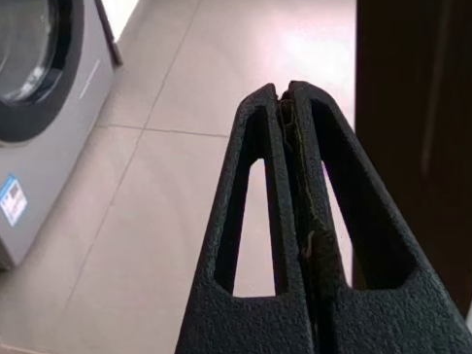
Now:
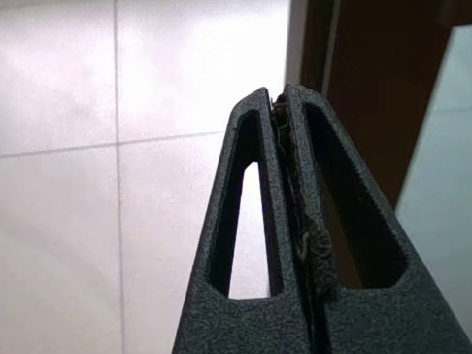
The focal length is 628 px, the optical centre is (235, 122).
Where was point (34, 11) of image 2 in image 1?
[318, 0]
